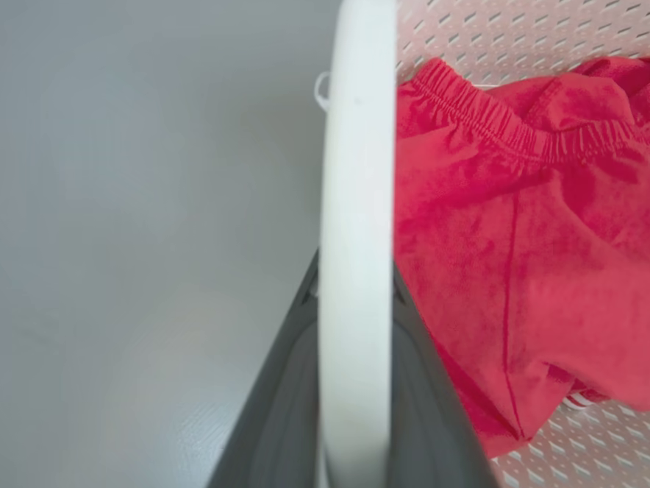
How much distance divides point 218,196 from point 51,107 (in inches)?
3.94

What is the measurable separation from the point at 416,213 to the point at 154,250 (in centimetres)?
13.7

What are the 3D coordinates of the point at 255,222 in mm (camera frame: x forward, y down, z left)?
(201, -12, 38)

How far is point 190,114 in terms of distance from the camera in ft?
0.64

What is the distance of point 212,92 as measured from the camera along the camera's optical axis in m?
0.20

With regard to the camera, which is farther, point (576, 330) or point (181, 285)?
point (181, 285)

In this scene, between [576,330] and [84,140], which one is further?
[84,140]

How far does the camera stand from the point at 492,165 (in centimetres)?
15.3

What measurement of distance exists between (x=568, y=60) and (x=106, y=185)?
23.8 centimetres

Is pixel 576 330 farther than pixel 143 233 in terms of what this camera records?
No

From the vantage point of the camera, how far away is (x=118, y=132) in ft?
0.63

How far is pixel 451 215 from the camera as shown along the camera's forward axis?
0.15 meters

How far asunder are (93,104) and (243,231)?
0.10 metres

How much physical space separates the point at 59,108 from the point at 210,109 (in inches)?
3.11

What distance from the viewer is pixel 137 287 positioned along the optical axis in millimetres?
195

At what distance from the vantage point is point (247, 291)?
7.91 inches

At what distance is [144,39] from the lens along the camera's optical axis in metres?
0.19

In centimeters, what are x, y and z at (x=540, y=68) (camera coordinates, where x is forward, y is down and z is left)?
(16.3, -8.4, -10.3)

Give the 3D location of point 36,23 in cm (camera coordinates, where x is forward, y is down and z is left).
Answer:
(19.0, -12.0, 15.7)

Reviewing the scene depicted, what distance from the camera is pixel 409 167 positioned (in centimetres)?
15.7

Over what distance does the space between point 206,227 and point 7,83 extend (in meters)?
0.13
